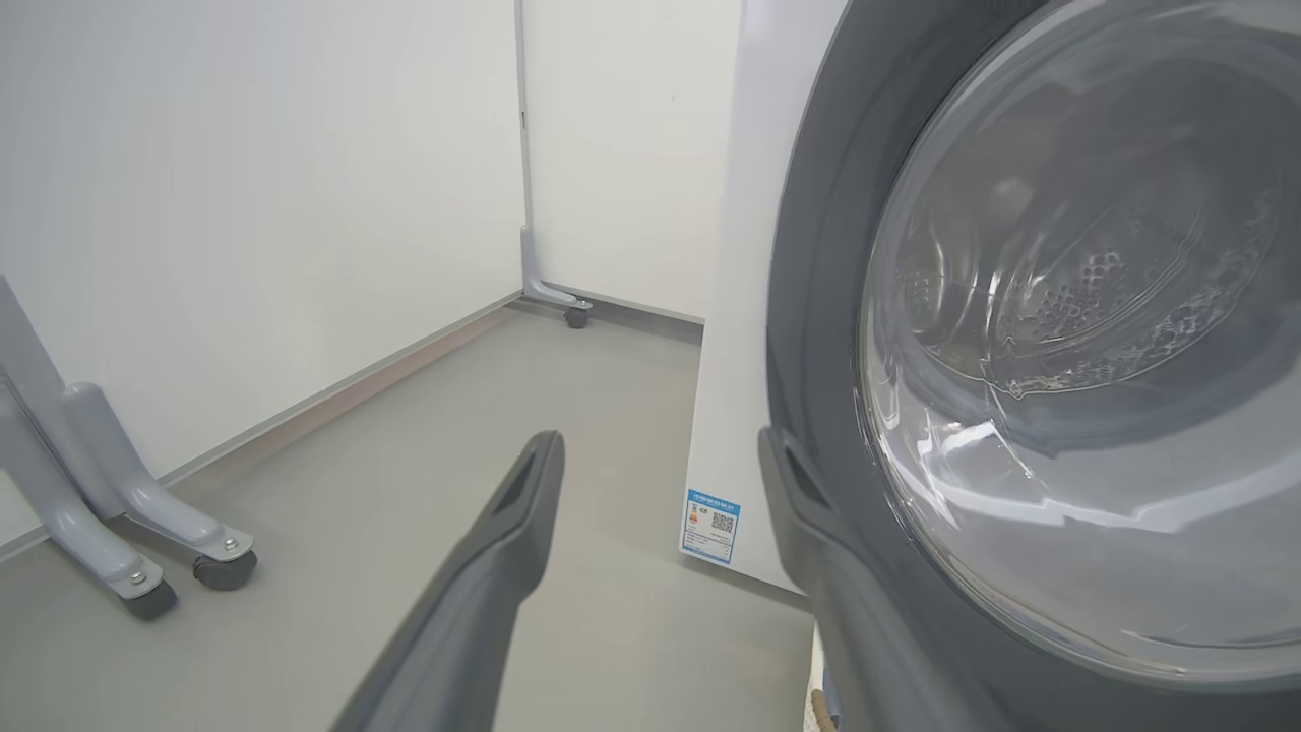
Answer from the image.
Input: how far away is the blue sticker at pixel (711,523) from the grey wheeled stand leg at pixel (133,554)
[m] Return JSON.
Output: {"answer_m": 0.63}
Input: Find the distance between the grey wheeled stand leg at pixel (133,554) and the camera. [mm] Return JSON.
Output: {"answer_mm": 513}
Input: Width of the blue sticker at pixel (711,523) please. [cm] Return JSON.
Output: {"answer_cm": 6}
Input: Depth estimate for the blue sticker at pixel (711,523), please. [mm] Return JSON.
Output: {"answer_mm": 565}
